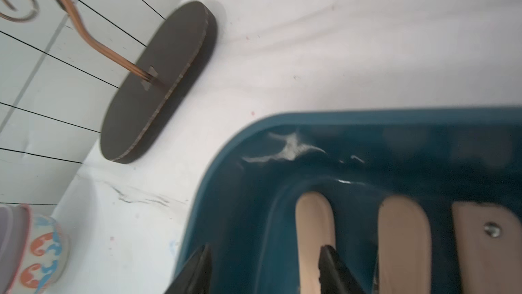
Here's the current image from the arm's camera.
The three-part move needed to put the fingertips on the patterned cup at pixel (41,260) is 0.252 m to the left, 0.149 m down and 0.102 m forward.
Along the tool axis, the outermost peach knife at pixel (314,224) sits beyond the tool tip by 0.033 m.
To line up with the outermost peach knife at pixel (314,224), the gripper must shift right.
